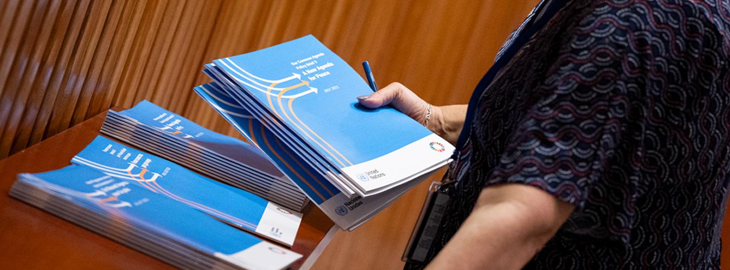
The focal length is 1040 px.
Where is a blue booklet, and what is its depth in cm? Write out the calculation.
Position in the image: (331, 116)
Edges: (220, 59), (430, 170)
Apparent size = √((430 − 220)² + (170 − 59)²) = 238 px
Physical size ≈ 34.7 cm
Distance = focal length × physical size / apparent size = 1040 × 34.7 / 238 = 151.6 cm
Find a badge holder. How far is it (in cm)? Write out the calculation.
Position in the image: (427, 224)
Edges: (412, 262), (443, 183)
Apparent size = √((443 − 412)² + (262 − 183)²) = 85 px
Physical size ≈ 11.5 cm
Distance = focal length × physical size / apparent size = 1040 × 11.5 / 85 = 140.7 cm
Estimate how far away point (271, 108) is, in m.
1.454
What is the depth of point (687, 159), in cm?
121.8
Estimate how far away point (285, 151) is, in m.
1.470
